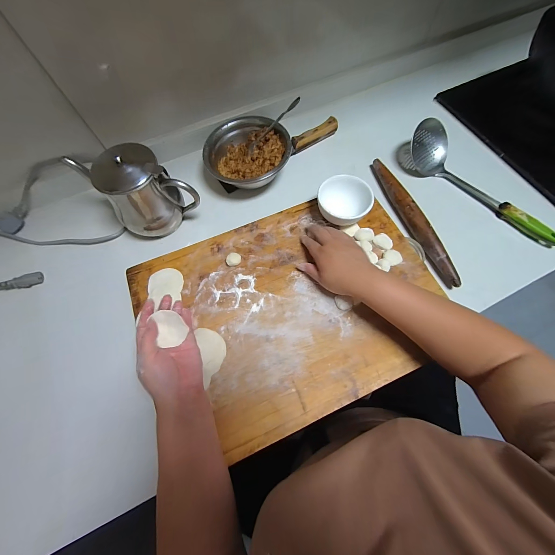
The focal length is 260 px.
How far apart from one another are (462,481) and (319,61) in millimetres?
915

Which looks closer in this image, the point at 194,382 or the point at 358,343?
the point at 194,382

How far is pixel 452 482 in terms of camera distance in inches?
8.26

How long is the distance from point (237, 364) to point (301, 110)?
0.75 m

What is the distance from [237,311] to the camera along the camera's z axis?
0.43 m

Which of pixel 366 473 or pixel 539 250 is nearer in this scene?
pixel 366 473

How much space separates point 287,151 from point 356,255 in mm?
255

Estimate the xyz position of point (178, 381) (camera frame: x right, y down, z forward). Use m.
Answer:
(-0.120, 0.126, 0.312)

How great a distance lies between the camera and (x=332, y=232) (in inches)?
17.28

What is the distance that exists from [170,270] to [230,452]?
30.7cm

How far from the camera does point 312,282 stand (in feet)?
1.48

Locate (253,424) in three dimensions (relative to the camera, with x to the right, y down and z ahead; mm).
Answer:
(-34, 213, 370)

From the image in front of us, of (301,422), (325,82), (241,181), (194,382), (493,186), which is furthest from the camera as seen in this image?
(325,82)

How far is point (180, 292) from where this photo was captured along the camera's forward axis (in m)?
0.44

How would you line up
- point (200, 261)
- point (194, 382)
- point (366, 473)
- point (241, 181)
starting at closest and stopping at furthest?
point (366, 473)
point (194, 382)
point (200, 261)
point (241, 181)

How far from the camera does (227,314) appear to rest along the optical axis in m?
0.43

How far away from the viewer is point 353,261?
39.2 cm

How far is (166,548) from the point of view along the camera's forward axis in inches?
11.13

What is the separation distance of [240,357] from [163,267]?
21.7 cm

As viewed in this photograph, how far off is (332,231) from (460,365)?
0.26m

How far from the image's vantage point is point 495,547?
169 millimetres

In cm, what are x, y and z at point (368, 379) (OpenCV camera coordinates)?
(13.8, 15.6, 39.0)
